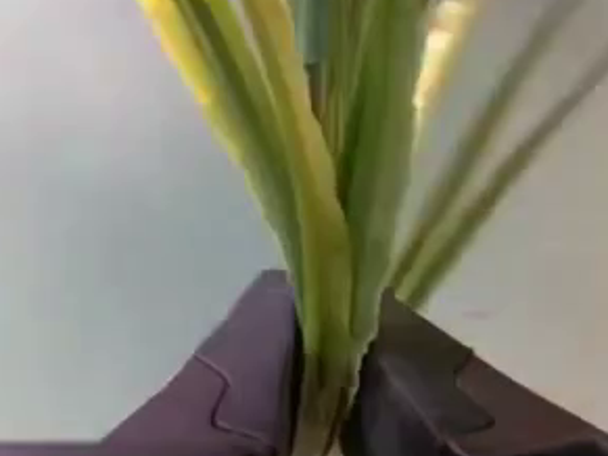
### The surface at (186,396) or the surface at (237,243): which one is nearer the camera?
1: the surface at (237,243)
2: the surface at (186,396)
2

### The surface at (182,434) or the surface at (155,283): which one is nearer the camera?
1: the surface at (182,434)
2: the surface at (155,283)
1

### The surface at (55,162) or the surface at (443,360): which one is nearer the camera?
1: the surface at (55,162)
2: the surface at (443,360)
2

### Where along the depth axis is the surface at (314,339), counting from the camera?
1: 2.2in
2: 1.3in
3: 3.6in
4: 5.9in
3

